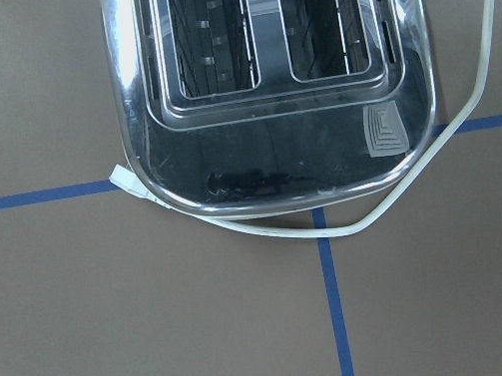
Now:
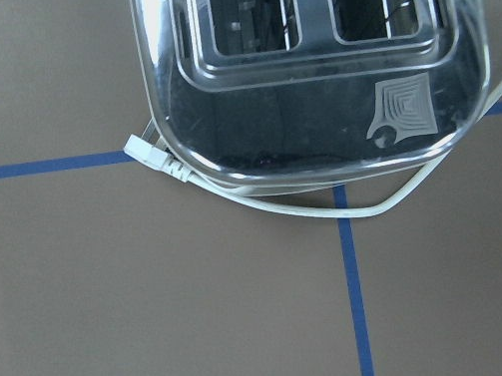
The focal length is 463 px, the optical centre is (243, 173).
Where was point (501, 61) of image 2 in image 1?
[469, 81]
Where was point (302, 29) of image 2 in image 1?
[261, 69]
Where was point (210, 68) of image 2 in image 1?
[176, 109]
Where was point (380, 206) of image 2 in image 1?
[357, 225]
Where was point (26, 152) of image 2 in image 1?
[17, 183]
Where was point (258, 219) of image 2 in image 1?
[242, 241]
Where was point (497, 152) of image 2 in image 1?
[469, 168]
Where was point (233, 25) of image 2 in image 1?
[207, 59]
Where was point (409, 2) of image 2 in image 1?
[361, 40]
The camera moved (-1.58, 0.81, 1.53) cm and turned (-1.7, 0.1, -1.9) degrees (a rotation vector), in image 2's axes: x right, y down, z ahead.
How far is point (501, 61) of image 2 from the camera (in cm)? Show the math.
In image 1: (469, 81)
Lens distortion: small
Corrected for the turn = (469, 81) rotated by (1.7, -0.1, 1.9) degrees = (473, 74)
Parallax in x = 473 − 501 = -28 px
Pixels from centre = 473 − 243 = 230 px
Depth = (focal length × move right − pixels from centre × move ahead) ÷ parallax = (463 × (-1.58) − 230 × 1.53) ÷ (-28) = (-731.54 − 351.9) ÷ (-28) = -1083.44 ÷ (-28) = 38.7 cm
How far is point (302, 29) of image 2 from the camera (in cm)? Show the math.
In image 1: (261, 69)
Lens distortion: small
Corrected for the turn = (261, 69) rotated by (1.7, -0.1, 1.9) degrees = (264, 55)
Parallax in x = 264 − 302 = -38 px
Pixels from centre = 264 − 243 = 21 px
Depth = (focal length × move right − pixels from centre × move ahead) ÷ parallax = (463 × (-1.58) − 21 × 1.53) ÷ (-38) = (-731.54 − 32.13) ÷ (-38) = -763.67 ÷ (-38) = 20.1 cm
